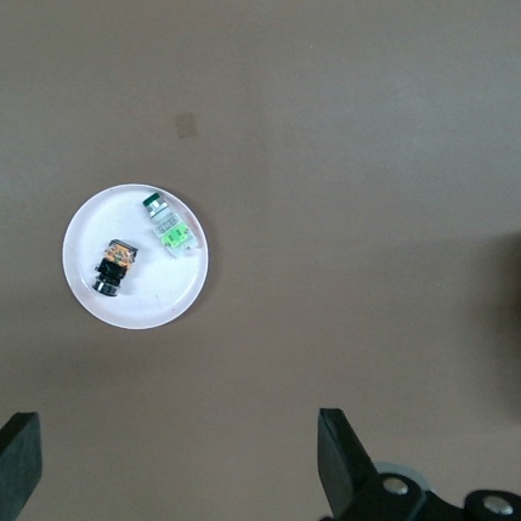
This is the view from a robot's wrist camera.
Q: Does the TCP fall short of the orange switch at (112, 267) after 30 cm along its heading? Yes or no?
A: yes
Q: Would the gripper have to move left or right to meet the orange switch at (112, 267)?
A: left
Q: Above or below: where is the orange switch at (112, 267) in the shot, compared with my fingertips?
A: above
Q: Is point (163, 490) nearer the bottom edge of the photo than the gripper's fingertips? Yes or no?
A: yes
